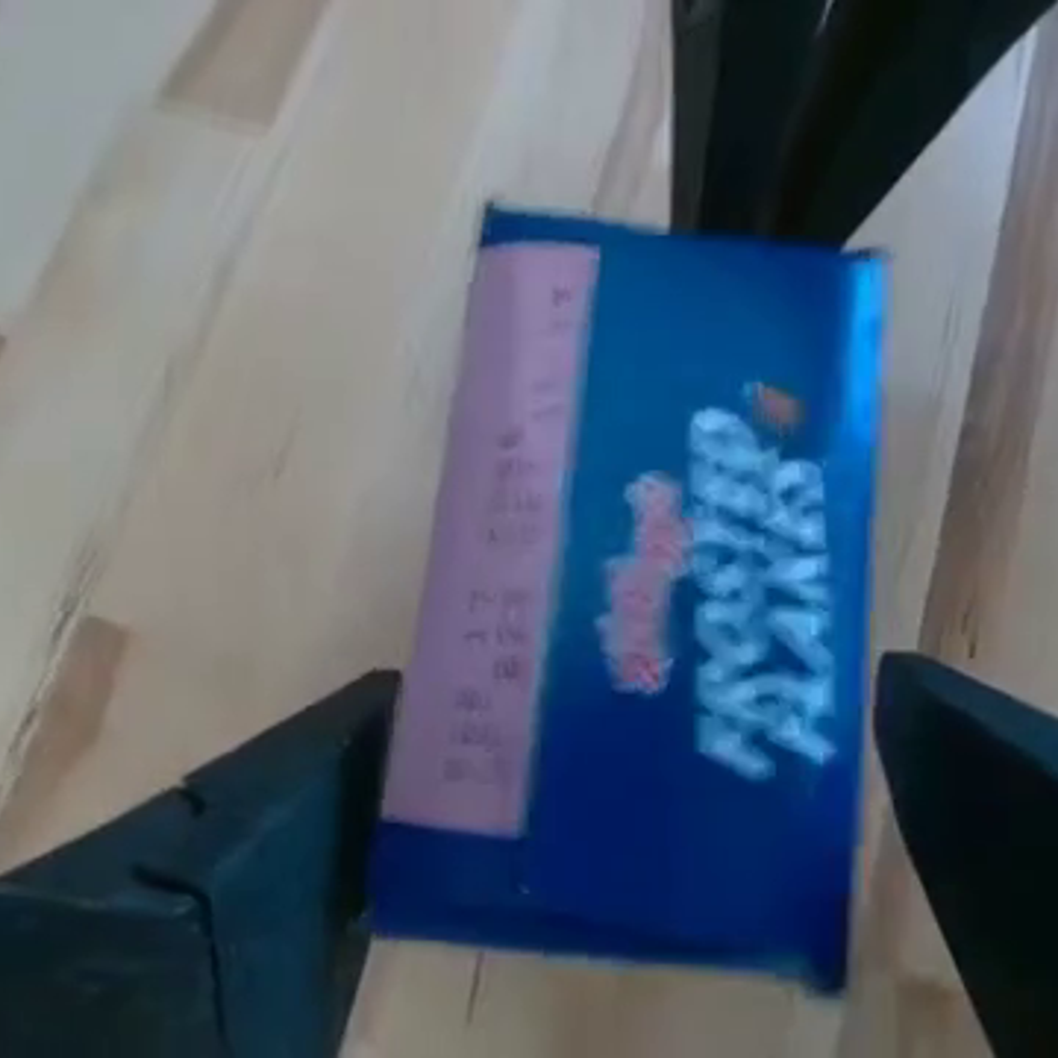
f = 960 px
Longest side of the blue cereal box @ x=621, y=783 — how long? Roughly is fine.
Answer:
around 66 mm
What's the z-distance of the blue cereal box @ x=621, y=783 from the camera? Roughly is fine.
Answer:
The depth is 81 mm.
open gripper how much for the blue cereal box @ x=621, y=783? Roughly is fine.
Answer:
Close to 39 mm.
